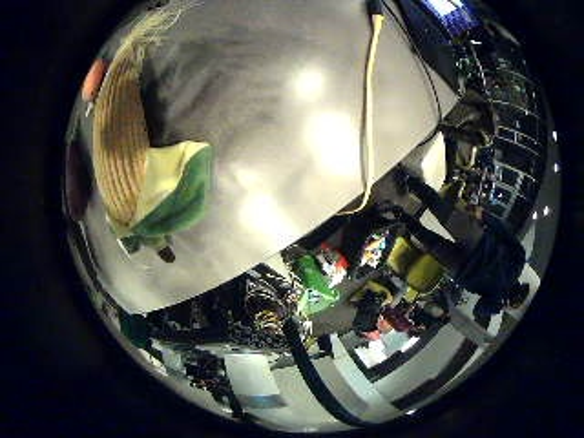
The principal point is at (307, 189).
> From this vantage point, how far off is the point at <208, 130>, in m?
0.097 m
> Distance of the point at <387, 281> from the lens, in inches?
76.9 in
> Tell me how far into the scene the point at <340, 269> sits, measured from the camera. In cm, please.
101.2 cm
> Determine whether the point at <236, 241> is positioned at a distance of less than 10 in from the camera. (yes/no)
yes
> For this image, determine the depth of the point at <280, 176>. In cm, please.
13.3 cm
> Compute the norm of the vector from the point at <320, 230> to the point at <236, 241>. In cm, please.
92.4 cm
